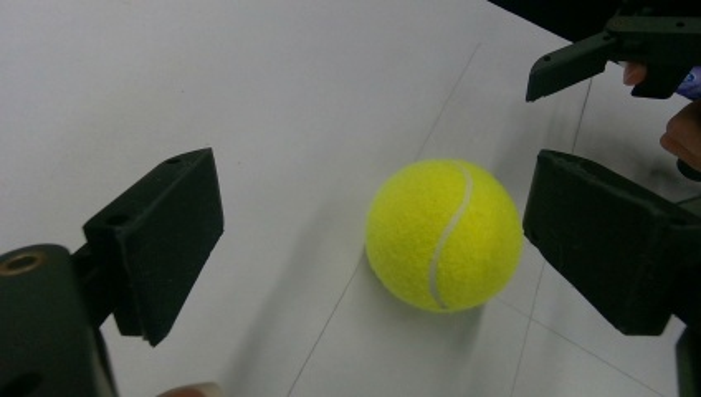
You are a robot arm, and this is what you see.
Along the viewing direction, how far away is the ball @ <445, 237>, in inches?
The depth is 5.2in.
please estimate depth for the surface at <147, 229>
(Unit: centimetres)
The depth is 6.8cm.
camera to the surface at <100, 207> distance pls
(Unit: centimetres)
It's 16.9cm away.
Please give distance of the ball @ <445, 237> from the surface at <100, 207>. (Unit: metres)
It comes to 0.158m.
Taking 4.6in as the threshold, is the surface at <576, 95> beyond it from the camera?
Yes.
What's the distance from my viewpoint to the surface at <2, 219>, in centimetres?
15.8cm, roughly.
